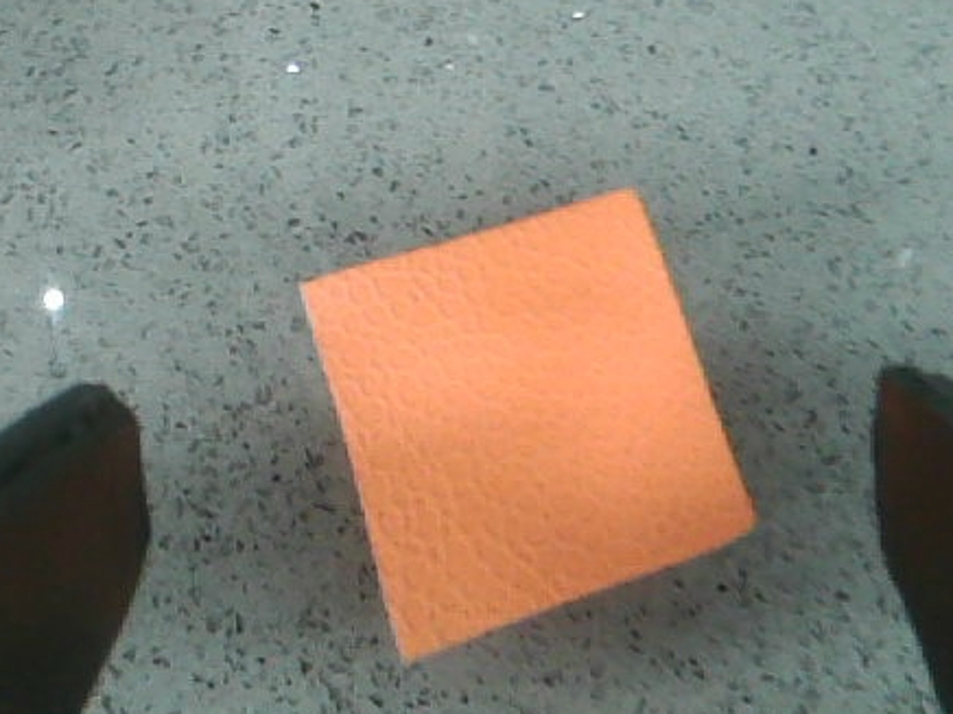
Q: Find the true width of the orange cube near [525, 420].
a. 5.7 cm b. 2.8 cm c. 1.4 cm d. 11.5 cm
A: a. 5.7 cm
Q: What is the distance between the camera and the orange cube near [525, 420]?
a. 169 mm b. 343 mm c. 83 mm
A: a. 169 mm
